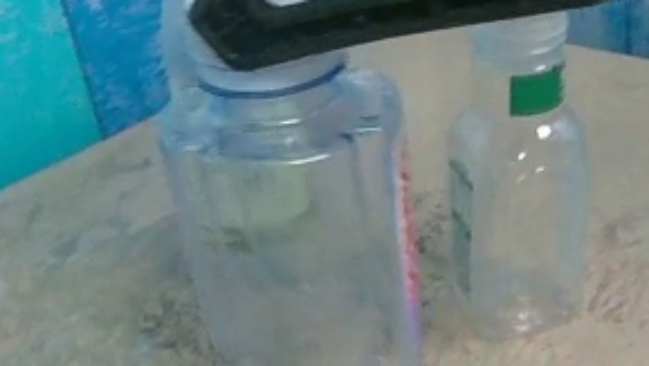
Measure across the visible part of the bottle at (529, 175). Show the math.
Physical size ≈ 6.2 cm
Edges: (449, 178), (586, 174)
Size in pixels = sqrt((586 - 449)^2 + (178 - 174)^2) = 137 px
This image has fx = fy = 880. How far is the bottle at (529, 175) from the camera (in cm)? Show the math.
Depth = focal length * physical size / size in pixels = 880 * 6.2 / 137 = 39.8 cm
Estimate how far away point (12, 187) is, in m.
0.582
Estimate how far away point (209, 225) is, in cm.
19.8
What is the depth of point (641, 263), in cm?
48.2
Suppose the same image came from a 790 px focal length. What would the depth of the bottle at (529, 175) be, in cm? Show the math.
Depth = focal length * physical size / size in pixels = 790 * 6.2 / 137 = 35.8 cm
